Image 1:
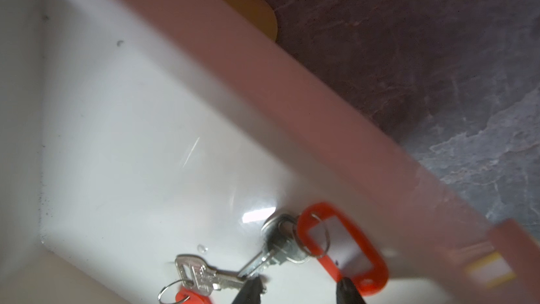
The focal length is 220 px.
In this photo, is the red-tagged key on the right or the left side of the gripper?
right
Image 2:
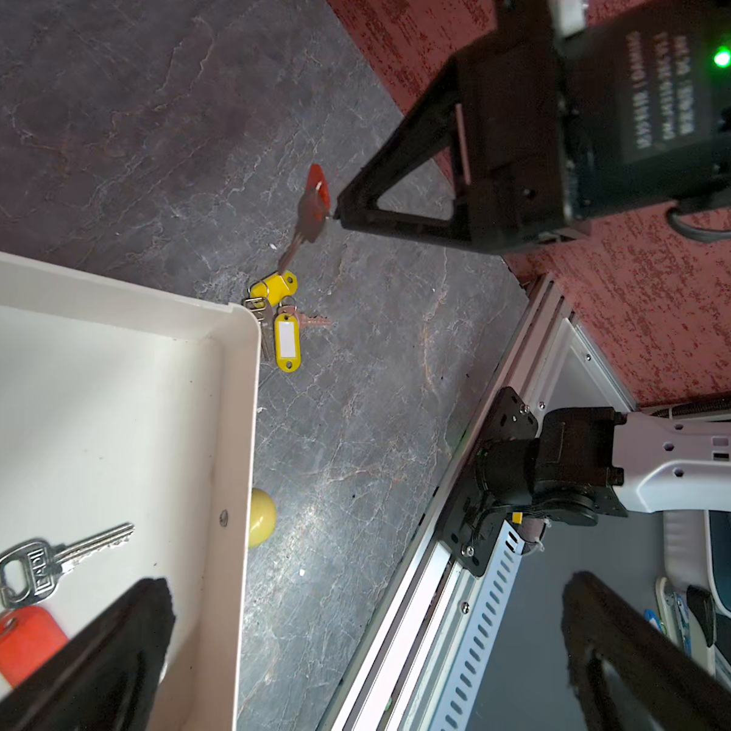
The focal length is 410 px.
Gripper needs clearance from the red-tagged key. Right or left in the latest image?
right
